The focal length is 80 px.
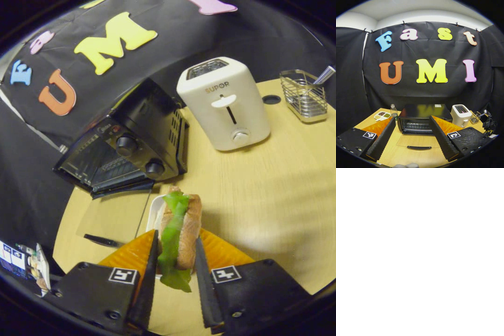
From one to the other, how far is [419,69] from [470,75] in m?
0.589

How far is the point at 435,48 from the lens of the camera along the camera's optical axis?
71.7 cm

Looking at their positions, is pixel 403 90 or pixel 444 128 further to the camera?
pixel 403 90

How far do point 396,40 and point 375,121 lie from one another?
98.9cm

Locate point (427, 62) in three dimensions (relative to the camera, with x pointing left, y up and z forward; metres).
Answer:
(-0.083, 0.251, 0.733)

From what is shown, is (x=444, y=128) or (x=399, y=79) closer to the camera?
(x=444, y=128)

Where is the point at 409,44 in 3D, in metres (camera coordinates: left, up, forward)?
(0.102, 0.504, 0.714)

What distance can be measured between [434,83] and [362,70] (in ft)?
2.979

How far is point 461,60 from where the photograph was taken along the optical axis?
2.295ft

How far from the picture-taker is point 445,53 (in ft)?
2.360

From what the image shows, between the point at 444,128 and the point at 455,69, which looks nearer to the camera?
the point at 444,128

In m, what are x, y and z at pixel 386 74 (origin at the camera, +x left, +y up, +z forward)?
(0.362, 0.120, 0.751)

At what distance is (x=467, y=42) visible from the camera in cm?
61.9

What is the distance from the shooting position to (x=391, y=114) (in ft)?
1.558

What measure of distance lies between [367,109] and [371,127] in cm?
94.4

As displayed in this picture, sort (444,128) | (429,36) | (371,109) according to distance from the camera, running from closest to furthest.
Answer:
(444,128) → (429,36) → (371,109)

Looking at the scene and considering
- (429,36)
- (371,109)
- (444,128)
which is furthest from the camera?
(371,109)

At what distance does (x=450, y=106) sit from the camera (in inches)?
29.37

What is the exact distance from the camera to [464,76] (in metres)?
0.705

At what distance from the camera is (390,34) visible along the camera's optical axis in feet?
2.234

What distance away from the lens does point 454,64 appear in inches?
28.32

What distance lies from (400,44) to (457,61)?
668 millimetres

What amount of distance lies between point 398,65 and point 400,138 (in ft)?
2.433
